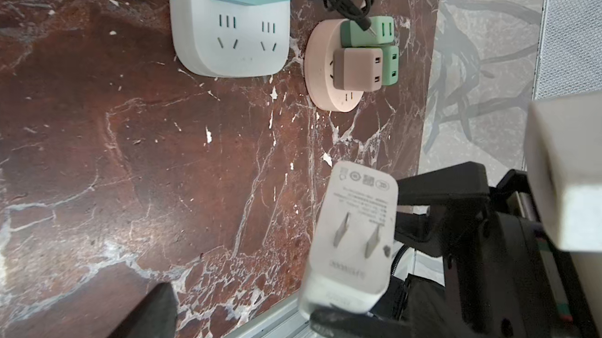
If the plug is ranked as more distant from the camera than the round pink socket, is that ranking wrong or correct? Wrong.
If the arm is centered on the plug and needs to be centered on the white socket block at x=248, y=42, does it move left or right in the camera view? Left.
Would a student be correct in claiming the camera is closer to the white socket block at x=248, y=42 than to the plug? No.
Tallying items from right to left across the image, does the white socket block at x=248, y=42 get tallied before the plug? No.
